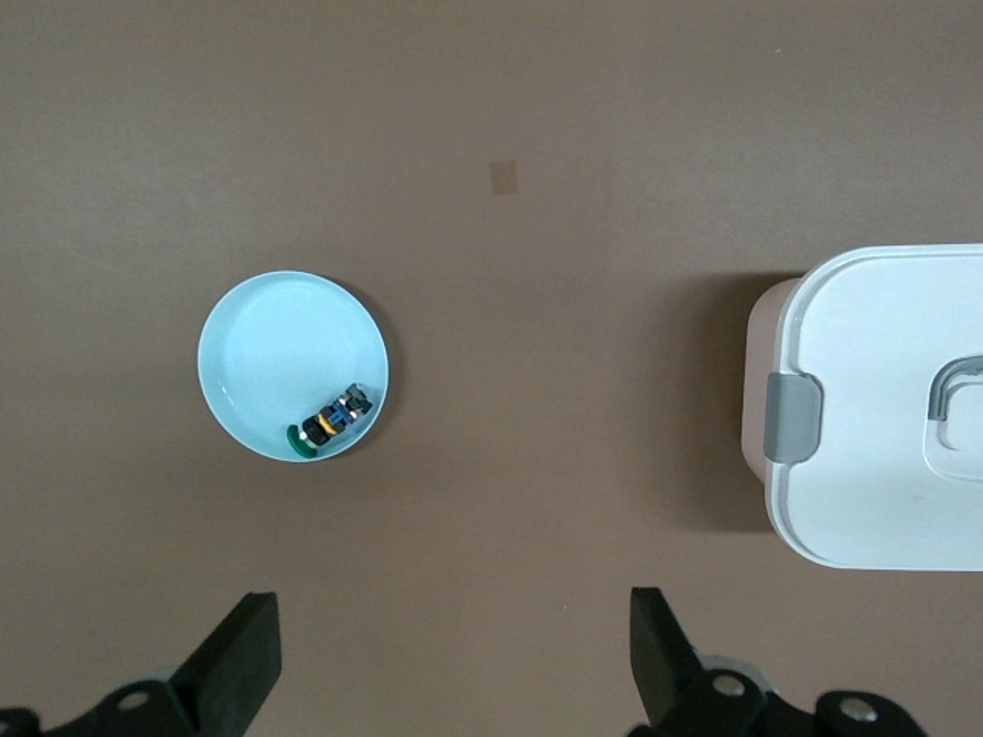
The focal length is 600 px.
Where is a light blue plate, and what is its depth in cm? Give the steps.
Location: (287, 338)
Edges: (198, 366), (387, 366)
Apparent span = 387 - 198 = 189 px
Physical span ~ 18.5 cm
Distance = focal length * physical span / apparent span = 600 * 18.5 / 189 = 58.7 cm
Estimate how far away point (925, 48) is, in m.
0.519
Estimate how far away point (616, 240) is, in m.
0.555
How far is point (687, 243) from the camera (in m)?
0.553
